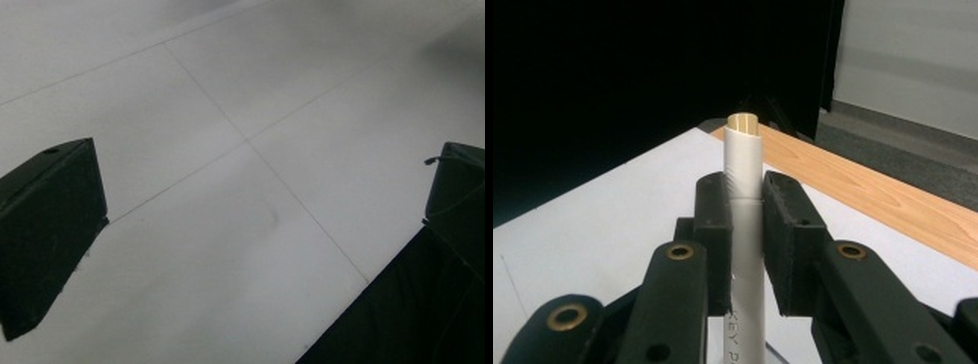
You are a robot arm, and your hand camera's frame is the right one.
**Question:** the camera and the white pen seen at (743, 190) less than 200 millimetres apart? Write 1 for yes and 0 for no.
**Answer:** 1

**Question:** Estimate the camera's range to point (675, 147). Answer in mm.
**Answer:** 465

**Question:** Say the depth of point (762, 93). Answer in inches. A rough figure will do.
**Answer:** 56

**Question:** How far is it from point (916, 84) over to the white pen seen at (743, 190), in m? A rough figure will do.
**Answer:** 1.69

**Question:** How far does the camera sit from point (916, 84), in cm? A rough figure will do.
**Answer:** 151

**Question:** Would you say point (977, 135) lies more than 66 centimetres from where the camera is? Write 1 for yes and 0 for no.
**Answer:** 1

